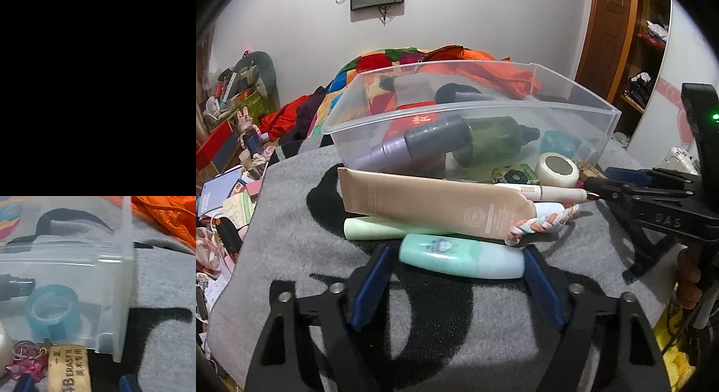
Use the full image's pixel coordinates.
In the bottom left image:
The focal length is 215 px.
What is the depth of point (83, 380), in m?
0.119
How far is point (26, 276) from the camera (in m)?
0.100
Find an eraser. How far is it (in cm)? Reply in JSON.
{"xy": [70, 379], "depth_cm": 12.0}
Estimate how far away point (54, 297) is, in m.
0.109
